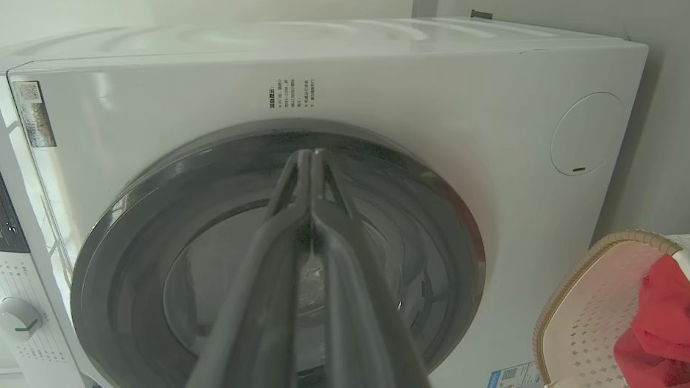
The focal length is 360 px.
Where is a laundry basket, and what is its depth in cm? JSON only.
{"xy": [588, 313], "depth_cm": 43.3}
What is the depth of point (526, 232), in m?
0.495
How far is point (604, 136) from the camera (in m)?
0.450
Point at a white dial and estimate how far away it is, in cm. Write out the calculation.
Position in the image: (14, 317)
Endpoints: (3, 333), (29, 304)
Size in pixels = √((29 − 3)² + (333 − 304)²) = 39 px
Real size ≈ 5.1 cm
Distance = focal length × real size ÷ size in pixels = 360 × 5.1 ÷ 39 = 47.1 cm
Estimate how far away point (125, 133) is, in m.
0.362
